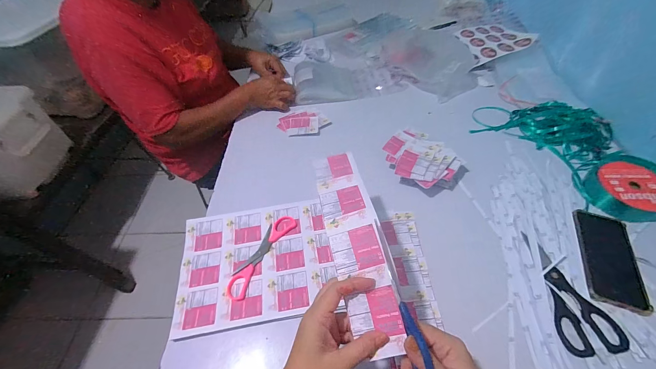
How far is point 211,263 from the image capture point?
0.496 m

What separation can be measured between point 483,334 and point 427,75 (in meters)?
0.637

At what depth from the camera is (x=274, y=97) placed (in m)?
0.742

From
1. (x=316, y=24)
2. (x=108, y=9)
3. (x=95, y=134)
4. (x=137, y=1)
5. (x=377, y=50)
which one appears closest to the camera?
(x=108, y=9)

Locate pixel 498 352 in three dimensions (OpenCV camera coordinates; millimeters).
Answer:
(244, 240, 394)

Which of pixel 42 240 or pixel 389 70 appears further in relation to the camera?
pixel 42 240

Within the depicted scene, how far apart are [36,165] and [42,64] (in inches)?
20.74

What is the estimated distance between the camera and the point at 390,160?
1.970 feet

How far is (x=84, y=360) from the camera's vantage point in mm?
1119

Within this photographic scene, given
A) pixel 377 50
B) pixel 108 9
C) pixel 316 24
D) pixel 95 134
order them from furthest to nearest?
1. pixel 95 134
2. pixel 316 24
3. pixel 377 50
4. pixel 108 9

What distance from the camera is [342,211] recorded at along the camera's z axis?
36.9 centimetres

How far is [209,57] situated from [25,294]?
1090 mm

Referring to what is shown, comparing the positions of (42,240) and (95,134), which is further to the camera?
(95,134)

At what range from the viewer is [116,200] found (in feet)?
4.767

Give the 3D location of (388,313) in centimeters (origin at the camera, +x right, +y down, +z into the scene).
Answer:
(6.6, 14.3, 30.5)

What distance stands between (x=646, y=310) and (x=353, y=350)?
46.5 centimetres

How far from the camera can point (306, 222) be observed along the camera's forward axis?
1.738 ft

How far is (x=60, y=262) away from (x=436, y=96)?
5.110 ft

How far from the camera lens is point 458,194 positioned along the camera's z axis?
1.858 ft

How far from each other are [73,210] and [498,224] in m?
1.607

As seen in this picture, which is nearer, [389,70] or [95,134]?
[389,70]

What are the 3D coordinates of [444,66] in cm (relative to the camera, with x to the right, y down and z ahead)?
(31.3, -31.7, 74.0)

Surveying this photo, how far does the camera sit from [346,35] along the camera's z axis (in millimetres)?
983
